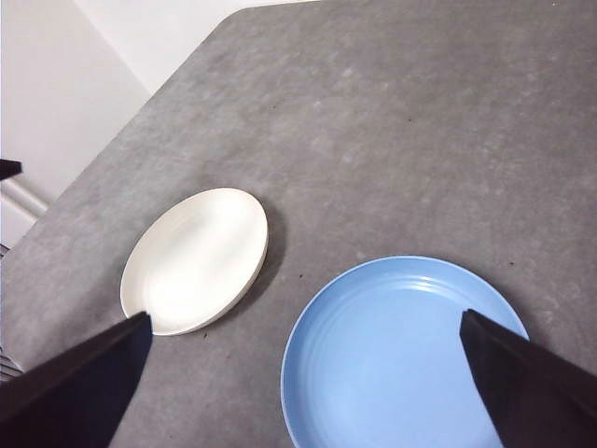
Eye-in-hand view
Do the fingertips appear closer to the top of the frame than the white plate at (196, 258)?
no

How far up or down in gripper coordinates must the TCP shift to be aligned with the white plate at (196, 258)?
down 6.3 inches

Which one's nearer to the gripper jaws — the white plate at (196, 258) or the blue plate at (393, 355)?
the blue plate

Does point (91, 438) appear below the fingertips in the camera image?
yes

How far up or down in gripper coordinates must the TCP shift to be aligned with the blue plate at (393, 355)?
down 6.4 inches

